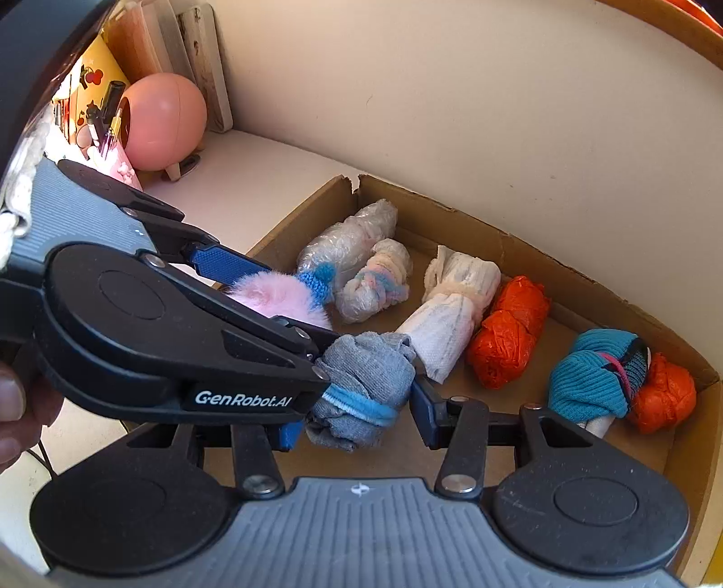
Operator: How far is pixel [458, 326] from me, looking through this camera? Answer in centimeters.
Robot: 17.3 cm
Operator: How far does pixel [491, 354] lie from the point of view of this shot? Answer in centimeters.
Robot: 16.7 cm
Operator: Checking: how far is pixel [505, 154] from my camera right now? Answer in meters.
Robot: 0.212 m
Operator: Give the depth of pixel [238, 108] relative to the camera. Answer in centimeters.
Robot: 37.4 cm
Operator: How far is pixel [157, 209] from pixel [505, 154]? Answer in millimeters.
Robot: 228 mm
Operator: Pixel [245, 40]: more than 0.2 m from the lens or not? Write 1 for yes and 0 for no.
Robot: 1
